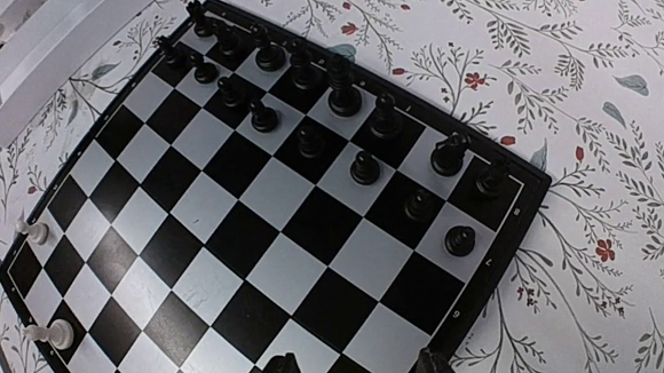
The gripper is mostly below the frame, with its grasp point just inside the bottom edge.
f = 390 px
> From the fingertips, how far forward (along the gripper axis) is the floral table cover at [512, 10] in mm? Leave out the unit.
231
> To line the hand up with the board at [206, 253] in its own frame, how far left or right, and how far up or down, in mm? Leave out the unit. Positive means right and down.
(-80, +40)
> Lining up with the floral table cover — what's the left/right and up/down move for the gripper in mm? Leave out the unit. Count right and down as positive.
(+125, -86)
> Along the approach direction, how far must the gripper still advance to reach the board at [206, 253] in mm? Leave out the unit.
102
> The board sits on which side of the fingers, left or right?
left
